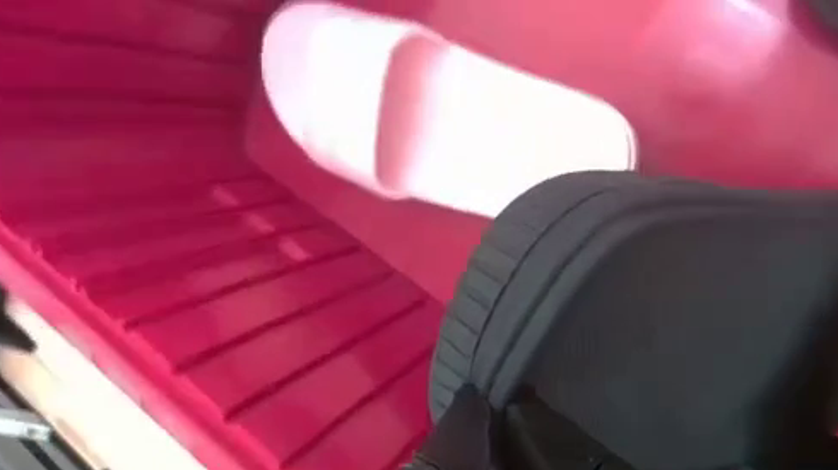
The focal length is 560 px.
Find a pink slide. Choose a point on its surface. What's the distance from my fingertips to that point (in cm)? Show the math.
Where the fingertips would meet: pixel (495, 402), depth ≈ 10.9 cm
Pink slide: pixel (433, 125), depth ≈ 31.6 cm
Ahead = object depth - fingertip depth = 31.6 - 10.9 = 20.7 cm
Right of the fingertips ≈ -1.5 cm
Down from the fingertips ≈ -12.3 cm
Distance = sqrt(ahead^2 + right^2 + down^2) = sqrt(20.7^2 + (-1.5)^2 + (-12.3)^2) = 24.1 cm
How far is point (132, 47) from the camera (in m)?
0.312
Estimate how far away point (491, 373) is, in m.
0.104
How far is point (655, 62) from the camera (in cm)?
29.4
